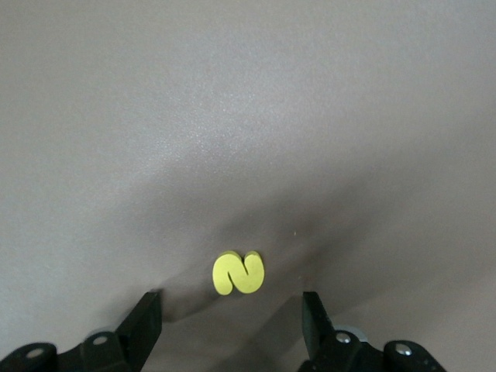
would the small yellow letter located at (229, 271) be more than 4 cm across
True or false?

False

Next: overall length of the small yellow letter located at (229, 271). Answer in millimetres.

25 mm

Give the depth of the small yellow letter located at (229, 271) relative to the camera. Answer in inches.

5.8 in

